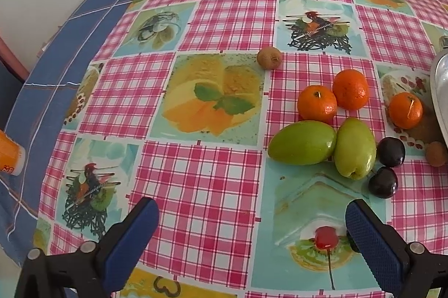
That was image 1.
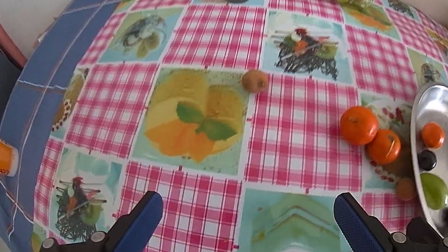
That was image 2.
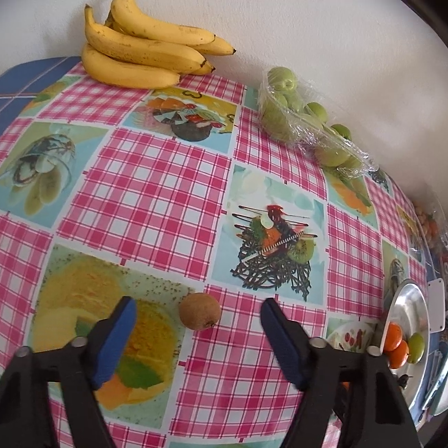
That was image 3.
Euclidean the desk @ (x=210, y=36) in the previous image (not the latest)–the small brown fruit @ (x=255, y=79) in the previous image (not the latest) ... 107 mm
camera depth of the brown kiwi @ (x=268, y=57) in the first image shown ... 221 mm
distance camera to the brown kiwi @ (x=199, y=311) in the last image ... 124 mm
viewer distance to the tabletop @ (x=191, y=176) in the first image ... 196 mm
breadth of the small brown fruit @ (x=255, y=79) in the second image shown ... 28 mm
